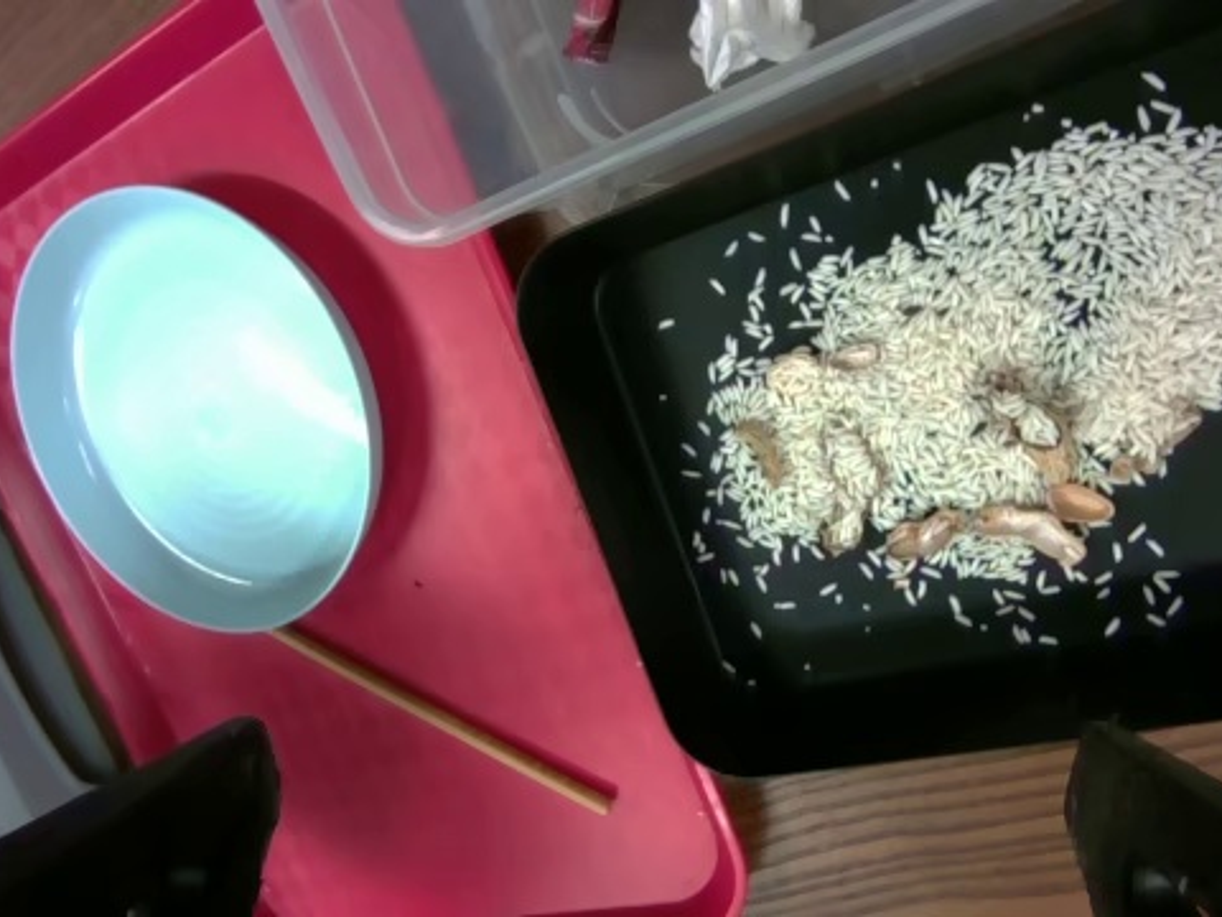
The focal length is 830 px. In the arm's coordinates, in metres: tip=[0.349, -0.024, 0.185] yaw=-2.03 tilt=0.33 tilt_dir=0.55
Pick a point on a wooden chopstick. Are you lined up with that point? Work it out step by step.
Wooden chopstick: at (439, 717)
Where the gripper would land: (835, 423)
Error right in the image ≈ -0.162 m
Error up in the image ≈ -0.142 m
Image right, in the arm's axes = (cos(yaw), sin(yaw)) = (cos(-2.03), sin(-2.03)) = (-0.443, -0.896)
Image up, in the arm's axes = (-sin(yaw), cos(yaw)) = (0.896, -0.443)
Move = error right · image right + error up · image up = -0.162 · (-0.443, -0.896) + (-0.142) · (0.896, -0.443) = (-0.055, 0.208) m
New position = tip + move = (0.349, -0.024) + (-0.055, 0.208) = (0.294, 0.184) m
Length of the move = √((-0.055)² + 0.208²) = 0.215 m
Lined up (within 0.02 m)? 0.215 ≥ 0.02, so no
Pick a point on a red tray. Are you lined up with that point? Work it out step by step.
Red tray: at (472, 602)
Where the gripper would land: (835, 423)
Error right in the image ≈ -0.143 m
Error up in the image ≈ -0.086 m
Image right, in the arm's axes = (cos(yaw), sin(yaw)) = (cos(-2.03), sin(-2.03)) = (-0.443, -0.896)
Image up, in the arm's axes = (-sin(yaw), cos(yaw)) = (0.896, -0.443)
Move = error right · image right + error up · image up = -0.143 · (-0.443, -0.896) + (-0.086) · (0.896, -0.443) = (-0.014, 0.166) m
New position = tip + move = (0.349, -0.024) + (-0.014, 0.166) = (0.335, 0.142) m
Length of the move = √((-0.014)² + 0.166²) = 0.167 m
Lined up (within 0.02 m)? 0.167 ≥ 0.02, so no
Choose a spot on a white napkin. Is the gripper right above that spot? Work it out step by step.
White napkin: at (762, 36)
Where the gripper would land: (835, 423)
Error right in the image ≈ -0.022 m
Error up in the image ≈ 0.113 m
Image right, in the arm's axes = (cos(yaw), sin(yaw)) = (cos(-2.03), sin(-2.03)) = (-0.443, -0.896)
Image up, in the arm's axes = (-sin(yaw), cos(yaw)) = (0.896, -0.443)
Move = error right · image right + error up · image up = -0.022 · (-0.443, -0.896) + 0.113 · (0.896, -0.443) = (0.111, -0.030) m
New position = tip + move = (0.349, -0.024) + (0.111, -0.030) = (0.460, -0.054) m
Length of the move = √(0.111² + (-0.030)²) = 0.115 m
Lined up (within 0.02 m)? 0.115 ≥ 0.02, so no
